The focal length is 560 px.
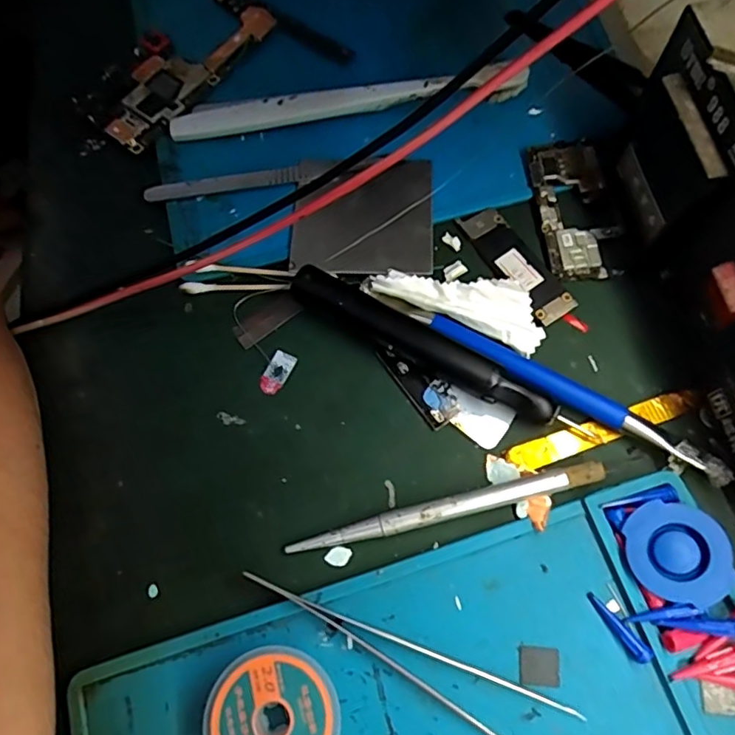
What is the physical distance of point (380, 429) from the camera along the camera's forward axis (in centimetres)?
24.1

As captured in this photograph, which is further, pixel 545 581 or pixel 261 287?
pixel 261 287

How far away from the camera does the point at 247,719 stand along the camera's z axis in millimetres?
191

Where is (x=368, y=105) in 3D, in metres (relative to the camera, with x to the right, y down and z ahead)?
(0.001, -0.136, 0.292)

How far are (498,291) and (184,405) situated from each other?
0.149 metres

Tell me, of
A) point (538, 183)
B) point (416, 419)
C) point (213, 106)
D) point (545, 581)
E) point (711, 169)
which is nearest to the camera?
point (711, 169)

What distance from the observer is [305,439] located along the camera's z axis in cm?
24.0

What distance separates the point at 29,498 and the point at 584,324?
0.236m

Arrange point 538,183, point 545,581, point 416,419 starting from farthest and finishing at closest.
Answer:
1. point 538,183
2. point 416,419
3. point 545,581

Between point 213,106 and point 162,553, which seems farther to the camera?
point 213,106

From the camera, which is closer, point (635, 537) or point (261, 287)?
point (635, 537)

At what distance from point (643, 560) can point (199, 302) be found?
0.710ft

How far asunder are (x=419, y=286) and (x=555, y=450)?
9.1 centimetres

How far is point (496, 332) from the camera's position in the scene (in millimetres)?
244

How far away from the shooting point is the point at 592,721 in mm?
196

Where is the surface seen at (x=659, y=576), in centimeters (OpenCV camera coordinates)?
(10.7, 7.7, 20.4)

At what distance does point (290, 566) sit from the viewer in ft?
0.728

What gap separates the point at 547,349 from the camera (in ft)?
0.821

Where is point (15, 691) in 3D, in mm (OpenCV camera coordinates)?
(-103, 95, 163)

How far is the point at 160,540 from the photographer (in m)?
0.228

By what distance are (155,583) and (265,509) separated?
0.167 ft

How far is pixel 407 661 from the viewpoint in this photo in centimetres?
20.5

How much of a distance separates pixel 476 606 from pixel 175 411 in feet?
0.488
